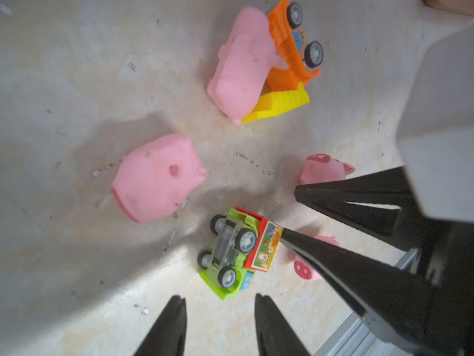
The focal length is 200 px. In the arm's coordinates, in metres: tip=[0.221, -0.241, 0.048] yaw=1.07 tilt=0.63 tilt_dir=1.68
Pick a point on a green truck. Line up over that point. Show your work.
Green truck: pixel (231, 255)
Going straight down, the gripper lands at: (184, 263)
Error right in the image: about 0.017 m
Error up in the image: about 0.012 m
Image right, in the arm's axes = (cos(yaw), sin(yaw)) = (cos(1.07), sin(1.07)) = (0.480, 0.877)
Image up, in the arm's axes = (-sin(yaw), cos(yaw)) = (-0.877, 0.480)
Move = error right * image right + error up * image up = 0.017 * (0.480, 0.877) + 0.012 * (-0.877, 0.480) = (-0.002, 0.021) m
Target = tip + move = (0.221, -0.241) + (-0.002, 0.021) = (0.219, -0.220) m
Distance to move = sqrt((-0.002)^2 + 0.021^2) = 0.021 m
Lined up before moving (within 0.02 m)? 0.021 >= 0.02, so no
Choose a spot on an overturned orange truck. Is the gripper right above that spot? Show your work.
Overturned orange truck: pixel (293, 50)
Going straight down, the gripper lands at: (184, 263)
Error right in the image: about 0.051 m
Error up in the image: about 0.115 m
Image right, in the arm's axes = (cos(yaw), sin(yaw)) = (cos(1.07), sin(1.07)) = (0.480, 0.877)
Image up, in the arm's axes = (-sin(yaw), cos(yaw)) = (-0.877, 0.480)
Move = error right * image right + error up * image up = 0.051 * (0.480, 0.877) + 0.115 * (-0.877, 0.480) = (-0.076, 0.100) m
Target = tip + move = (0.221, -0.241) + (-0.076, 0.100) = (0.145, -0.141) m
Distance to move = sqrt((-0.076)^2 + 0.100^2) = 0.126 m
Lined up (within 0.02 m)? 0.126 >= 0.02, so no
